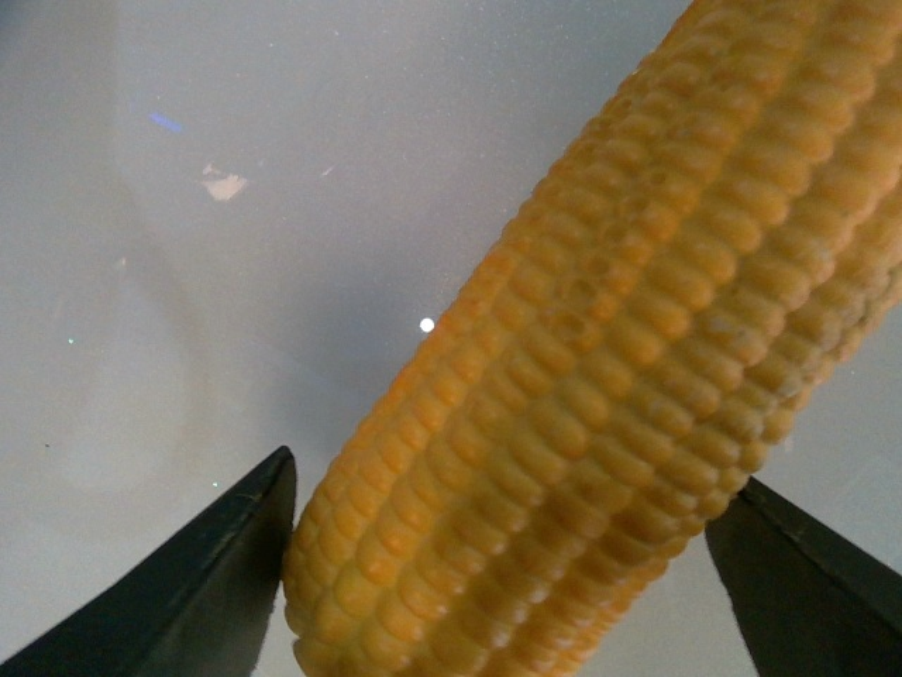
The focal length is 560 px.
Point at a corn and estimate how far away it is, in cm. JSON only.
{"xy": [691, 271], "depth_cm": 6.3}
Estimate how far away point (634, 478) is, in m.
0.064
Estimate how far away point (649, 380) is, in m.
0.063
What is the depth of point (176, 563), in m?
0.069
